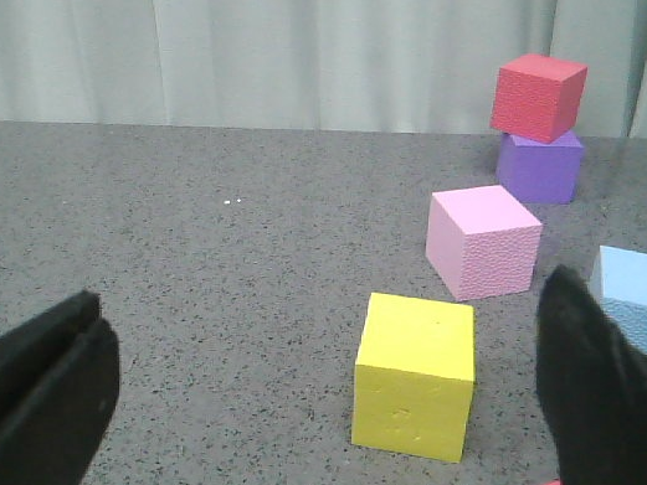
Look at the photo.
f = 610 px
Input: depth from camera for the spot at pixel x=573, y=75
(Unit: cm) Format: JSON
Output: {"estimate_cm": 53.3}
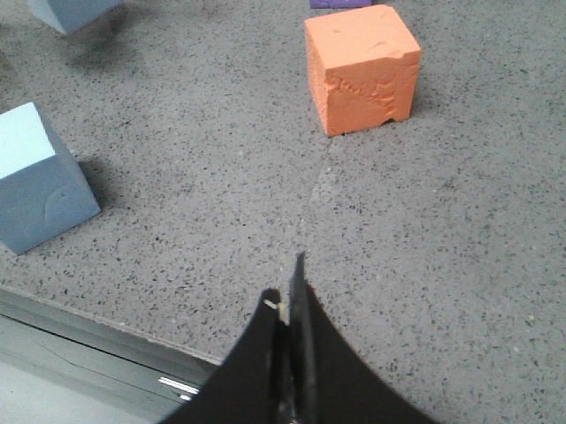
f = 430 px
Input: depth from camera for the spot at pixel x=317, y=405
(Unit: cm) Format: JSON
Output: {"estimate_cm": 6.5}
